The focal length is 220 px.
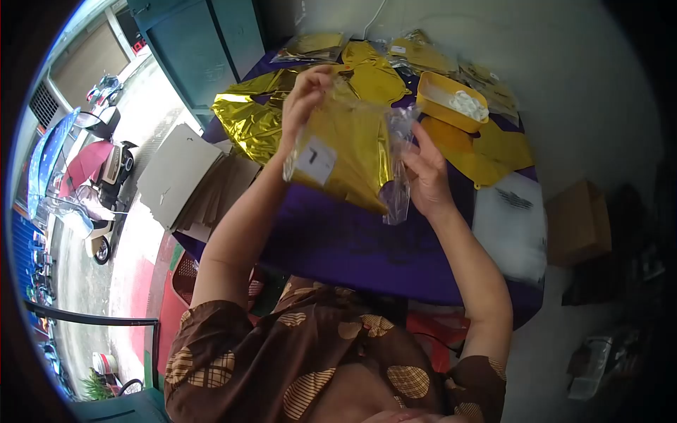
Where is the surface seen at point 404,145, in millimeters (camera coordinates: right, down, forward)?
(94, -98, 308)

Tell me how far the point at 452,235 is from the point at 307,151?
237 mm

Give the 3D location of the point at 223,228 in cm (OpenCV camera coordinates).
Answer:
(-16.8, 2.6, 27.2)

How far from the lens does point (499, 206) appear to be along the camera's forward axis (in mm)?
370

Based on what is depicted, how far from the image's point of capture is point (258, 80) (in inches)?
20.94

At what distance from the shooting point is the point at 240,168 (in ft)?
1.294

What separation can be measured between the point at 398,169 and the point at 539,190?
445 mm

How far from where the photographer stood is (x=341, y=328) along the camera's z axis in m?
0.261

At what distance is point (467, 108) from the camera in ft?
1.365

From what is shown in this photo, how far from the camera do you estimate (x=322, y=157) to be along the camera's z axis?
23.0 cm

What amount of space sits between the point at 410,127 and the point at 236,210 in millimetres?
289

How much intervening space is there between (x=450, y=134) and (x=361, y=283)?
39.4 cm

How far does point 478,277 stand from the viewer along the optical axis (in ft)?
0.878

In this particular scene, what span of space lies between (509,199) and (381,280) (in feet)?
1.115

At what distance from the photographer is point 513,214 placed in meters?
0.361

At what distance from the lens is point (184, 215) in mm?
308

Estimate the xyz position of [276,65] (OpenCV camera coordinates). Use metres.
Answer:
(-0.212, -0.465, 0.559)
